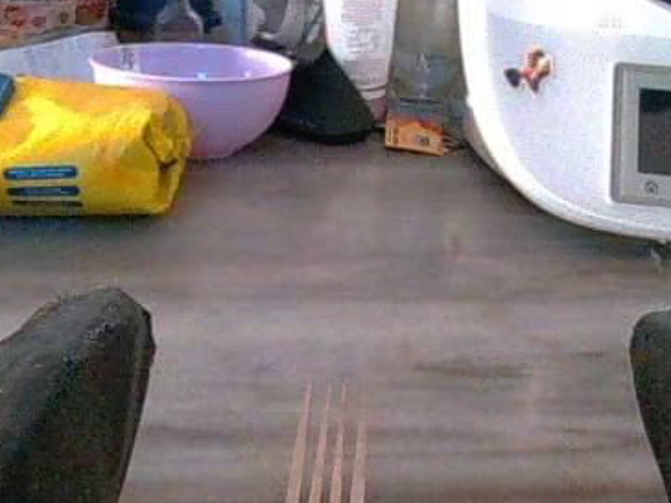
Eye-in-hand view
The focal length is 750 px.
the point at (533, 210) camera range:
463 millimetres
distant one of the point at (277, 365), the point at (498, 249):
the point at (498, 249)
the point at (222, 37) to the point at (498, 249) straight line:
312 millimetres
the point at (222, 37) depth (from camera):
601 millimetres
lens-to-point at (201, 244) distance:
384 millimetres
